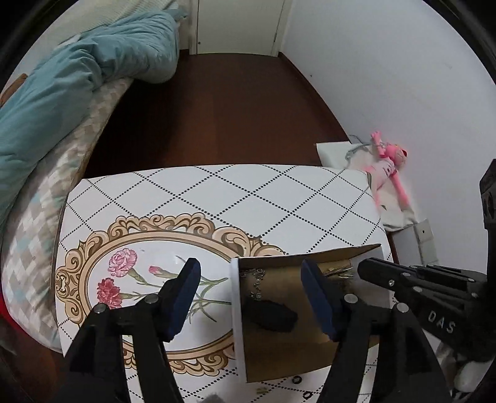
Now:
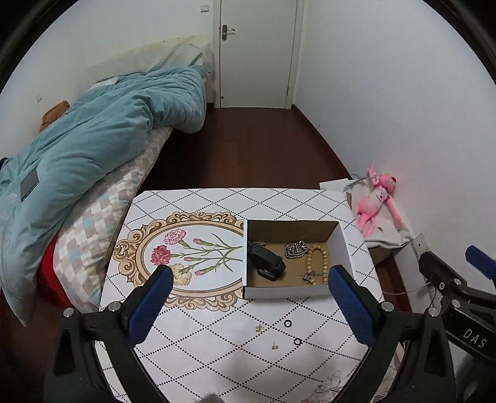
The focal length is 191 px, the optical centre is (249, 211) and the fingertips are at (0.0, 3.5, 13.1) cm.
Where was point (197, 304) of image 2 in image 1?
[174, 368]
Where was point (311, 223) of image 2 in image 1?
[341, 251]
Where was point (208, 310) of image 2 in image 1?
[190, 375]
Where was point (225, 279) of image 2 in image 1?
[206, 333]
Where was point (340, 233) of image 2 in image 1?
[378, 254]
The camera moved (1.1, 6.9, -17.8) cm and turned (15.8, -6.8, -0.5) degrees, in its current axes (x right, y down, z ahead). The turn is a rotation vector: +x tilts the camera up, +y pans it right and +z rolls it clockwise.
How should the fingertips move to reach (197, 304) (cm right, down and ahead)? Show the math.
Match in image 1: (174, 368)
Lens distortion: too large to triangulate
Depth by eye ≈ 28.9 cm
Right of the camera ≈ -8.8 cm
Down from the camera ≈ 15.9 cm
Offset = (right, down, depth) - fingertips = (-8.8, 15.9, 28.9) - (0.0, 3.5, 13.1) = (-8.8, 12.4, 15.8) cm
Between the fingers? no
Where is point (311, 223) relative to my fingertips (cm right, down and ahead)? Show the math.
Match in image 1: (341, 251)
Lens distortion: significant, but it mostly cancels in the depth
Corrected for the turn = (341, 251) rotated by (-15.8, 6.8, 0.5) degrees = (383, 318)
Disparity in y = 318 - 223 = 95 px
Pixels from centre = 318 - 211 = 107 px
Depth = (focal length · move down - pixels from centre · move ahead) / disparity = (191 · 6.9 - 107 · (-17.8)) / 95 = (1317.9 - (-1904.6)) / 95 = 3222.5 / 95 = 33.9 cm
Right of the camera ≈ 11.4 cm
Down from the camera ≈ 2.3 cm
Offset = (right, down, depth) - fingertips = (11.4, 2.3, 33.9) - (0.0, 3.5, 13.1) = (11.4, -1.2, 20.8) cm
Between the fingers? no
